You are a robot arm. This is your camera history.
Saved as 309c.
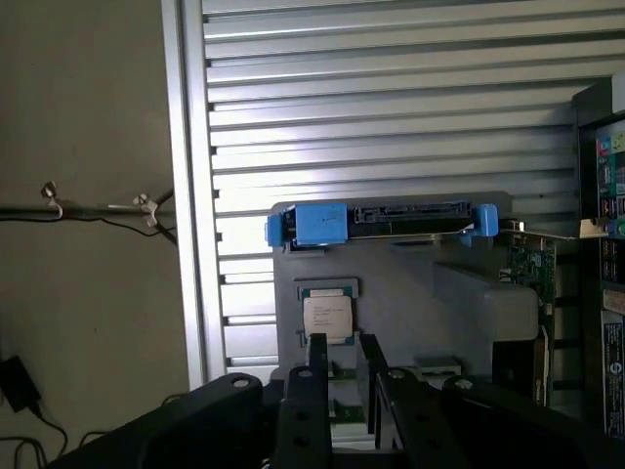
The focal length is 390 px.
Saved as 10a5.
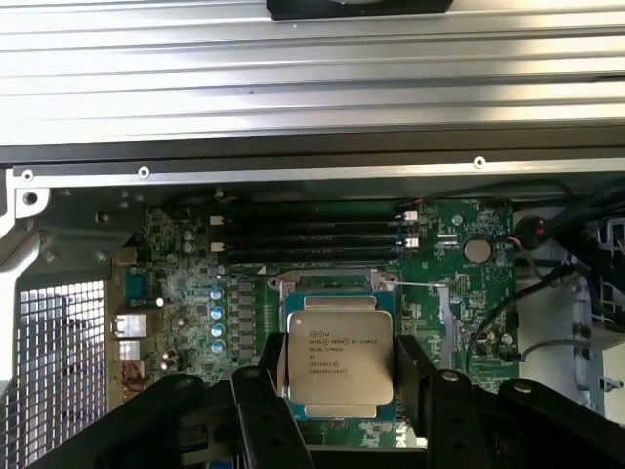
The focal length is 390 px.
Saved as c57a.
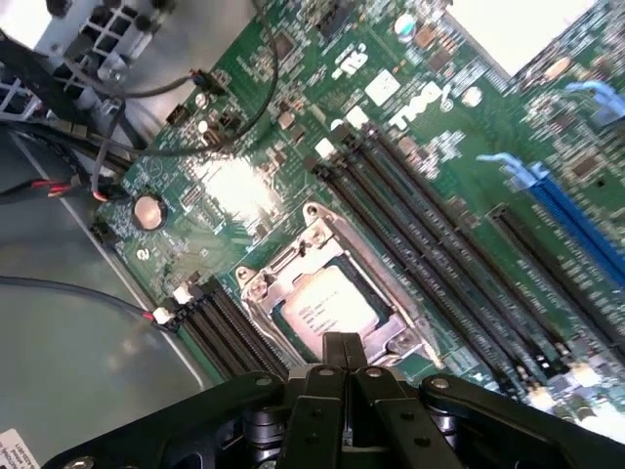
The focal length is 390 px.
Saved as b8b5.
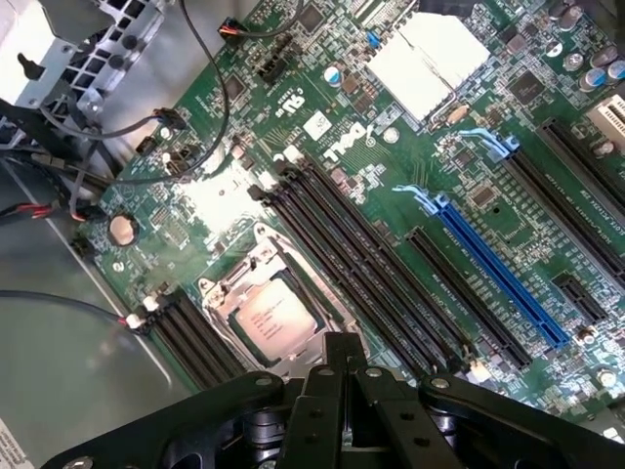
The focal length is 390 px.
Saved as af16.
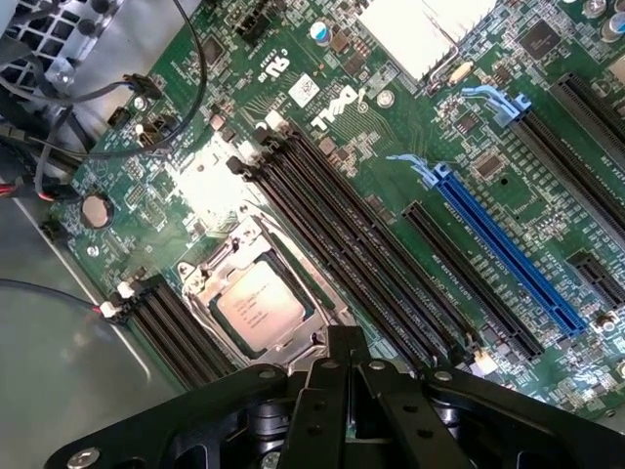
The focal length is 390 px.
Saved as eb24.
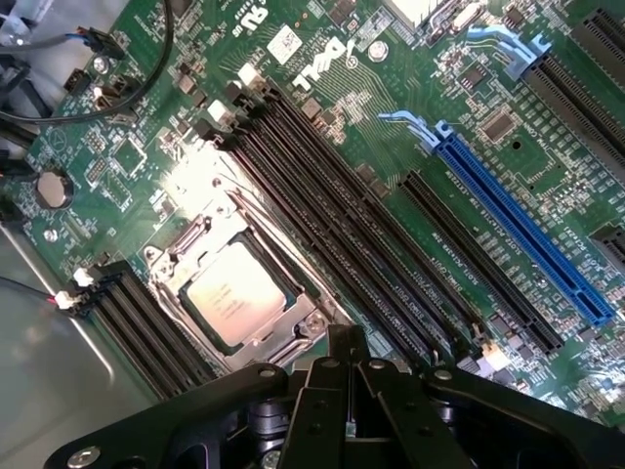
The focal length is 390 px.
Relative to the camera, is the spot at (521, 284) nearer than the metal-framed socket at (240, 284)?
Yes

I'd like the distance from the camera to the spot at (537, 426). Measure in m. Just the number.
0.080

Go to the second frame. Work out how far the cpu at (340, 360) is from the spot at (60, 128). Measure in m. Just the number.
0.334

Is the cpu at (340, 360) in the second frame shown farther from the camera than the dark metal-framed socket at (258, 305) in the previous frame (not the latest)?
No

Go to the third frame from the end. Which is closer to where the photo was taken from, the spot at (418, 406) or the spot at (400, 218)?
spot at (418, 406)

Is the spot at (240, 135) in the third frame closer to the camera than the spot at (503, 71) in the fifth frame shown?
No

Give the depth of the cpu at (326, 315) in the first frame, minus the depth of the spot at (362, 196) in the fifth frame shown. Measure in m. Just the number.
0.141

